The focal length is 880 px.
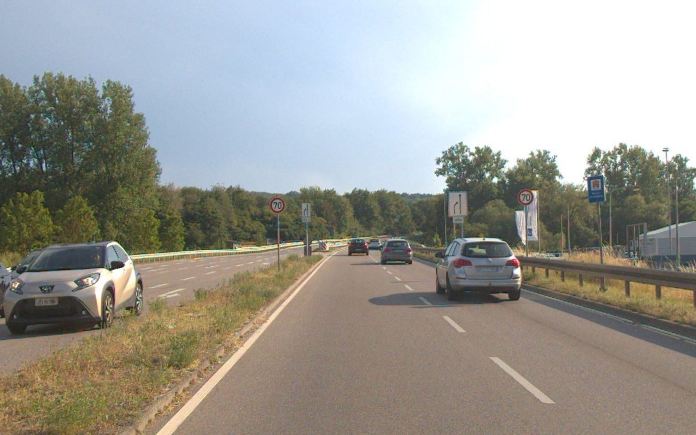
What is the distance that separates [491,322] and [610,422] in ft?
29.1

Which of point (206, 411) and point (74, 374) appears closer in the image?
point (206, 411)

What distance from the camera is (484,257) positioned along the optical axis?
801 inches

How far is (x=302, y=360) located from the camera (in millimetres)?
11185

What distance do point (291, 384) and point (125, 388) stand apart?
6.17 ft

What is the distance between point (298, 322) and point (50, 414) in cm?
997

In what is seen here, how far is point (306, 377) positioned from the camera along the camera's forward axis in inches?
385

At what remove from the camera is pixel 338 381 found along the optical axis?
30.9 ft

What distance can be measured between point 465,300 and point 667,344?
905 centimetres

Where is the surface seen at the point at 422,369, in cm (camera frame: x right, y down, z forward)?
(89, 171, 1040)

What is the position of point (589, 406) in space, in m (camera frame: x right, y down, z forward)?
(2.21, 1.65, 7.99)

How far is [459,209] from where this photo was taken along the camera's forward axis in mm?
58959

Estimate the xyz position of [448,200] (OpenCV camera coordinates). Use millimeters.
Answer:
(6766, -1054, 59055)

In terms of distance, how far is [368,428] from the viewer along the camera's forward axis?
720 cm

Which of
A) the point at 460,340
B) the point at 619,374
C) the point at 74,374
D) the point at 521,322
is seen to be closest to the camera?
the point at 74,374

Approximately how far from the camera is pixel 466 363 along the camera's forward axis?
35.9ft

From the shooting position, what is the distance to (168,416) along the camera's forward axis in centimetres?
767

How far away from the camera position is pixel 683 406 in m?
7.94

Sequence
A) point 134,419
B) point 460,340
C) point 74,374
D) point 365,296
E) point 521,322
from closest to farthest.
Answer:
point 134,419
point 74,374
point 460,340
point 521,322
point 365,296

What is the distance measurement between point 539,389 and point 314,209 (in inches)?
2005

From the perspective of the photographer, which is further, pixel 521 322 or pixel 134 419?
pixel 521 322

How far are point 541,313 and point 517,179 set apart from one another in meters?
15.8
